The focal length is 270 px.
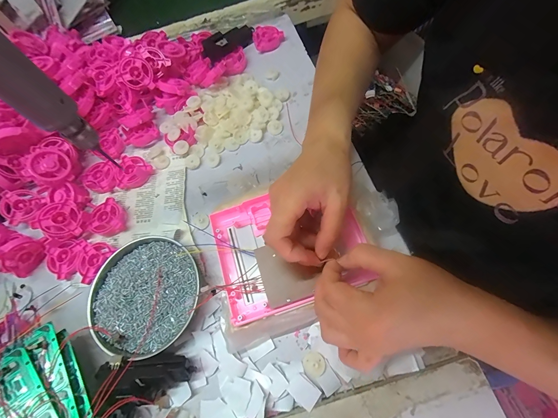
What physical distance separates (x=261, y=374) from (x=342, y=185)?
21.7 cm

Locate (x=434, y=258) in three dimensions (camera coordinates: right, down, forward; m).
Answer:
(0.215, 0.068, 0.376)

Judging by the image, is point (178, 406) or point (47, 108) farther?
point (178, 406)

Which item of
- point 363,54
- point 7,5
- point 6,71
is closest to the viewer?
point 6,71

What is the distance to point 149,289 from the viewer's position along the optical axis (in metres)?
0.330

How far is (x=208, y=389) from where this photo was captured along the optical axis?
0.295 m

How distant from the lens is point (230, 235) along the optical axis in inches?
12.90

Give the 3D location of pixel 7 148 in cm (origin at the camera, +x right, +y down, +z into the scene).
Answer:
(-39.1, -8.7, 39.2)

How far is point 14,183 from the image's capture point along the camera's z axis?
1.331ft

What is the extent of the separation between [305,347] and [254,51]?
488 millimetres

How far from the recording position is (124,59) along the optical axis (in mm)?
422

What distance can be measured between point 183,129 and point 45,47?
0.297 m

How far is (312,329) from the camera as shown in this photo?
0.304 metres

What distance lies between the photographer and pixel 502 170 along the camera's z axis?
220mm

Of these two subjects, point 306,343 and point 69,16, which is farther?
point 69,16

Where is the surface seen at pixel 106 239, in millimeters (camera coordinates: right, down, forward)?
(-239, 43, 378)

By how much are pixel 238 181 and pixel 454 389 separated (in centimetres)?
33.5

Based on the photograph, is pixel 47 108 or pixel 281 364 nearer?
pixel 47 108

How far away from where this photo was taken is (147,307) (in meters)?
0.324

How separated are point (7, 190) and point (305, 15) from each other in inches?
23.31

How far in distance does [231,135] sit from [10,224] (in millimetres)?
342

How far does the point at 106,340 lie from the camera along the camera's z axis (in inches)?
12.23

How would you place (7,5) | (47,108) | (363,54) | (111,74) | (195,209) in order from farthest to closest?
(7,5)
(111,74)
(195,209)
(363,54)
(47,108)
